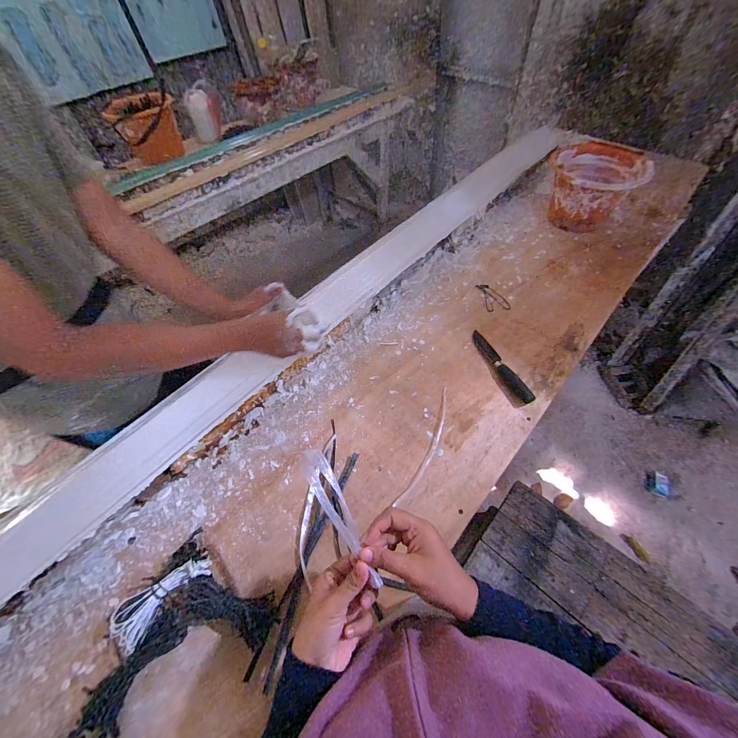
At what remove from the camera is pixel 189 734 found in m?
0.40

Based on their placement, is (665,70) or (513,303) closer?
(513,303)

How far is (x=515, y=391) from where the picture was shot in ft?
2.13

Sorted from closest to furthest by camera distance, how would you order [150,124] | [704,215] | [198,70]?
[704,215] → [150,124] → [198,70]

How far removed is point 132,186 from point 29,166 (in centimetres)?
83.6

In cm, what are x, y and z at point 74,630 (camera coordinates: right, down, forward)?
(-43.4, 38.5, 46.6)

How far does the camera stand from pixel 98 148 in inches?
60.62

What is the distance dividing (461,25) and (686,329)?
5.400 ft

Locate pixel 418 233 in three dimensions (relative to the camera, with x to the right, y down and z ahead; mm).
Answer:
(141, -388, 901)

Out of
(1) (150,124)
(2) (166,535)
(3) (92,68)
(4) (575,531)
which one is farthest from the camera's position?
(3) (92,68)

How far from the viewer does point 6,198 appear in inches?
16.85

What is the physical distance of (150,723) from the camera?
40.9cm

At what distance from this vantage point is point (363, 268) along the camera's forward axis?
794mm

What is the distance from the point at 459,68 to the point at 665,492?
2.11 metres

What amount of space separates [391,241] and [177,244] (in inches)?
67.33

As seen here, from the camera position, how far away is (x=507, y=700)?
0.708 feet

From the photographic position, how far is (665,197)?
3.089ft

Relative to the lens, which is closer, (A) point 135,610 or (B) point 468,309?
(A) point 135,610

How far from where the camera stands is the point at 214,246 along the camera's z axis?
2.16 meters

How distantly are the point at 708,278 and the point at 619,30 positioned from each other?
0.93 metres

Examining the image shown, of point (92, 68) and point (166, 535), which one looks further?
point (92, 68)

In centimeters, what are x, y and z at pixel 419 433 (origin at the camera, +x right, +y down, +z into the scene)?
(9.9, 12.6, 61.8)

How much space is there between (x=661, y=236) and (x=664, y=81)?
65.5cm
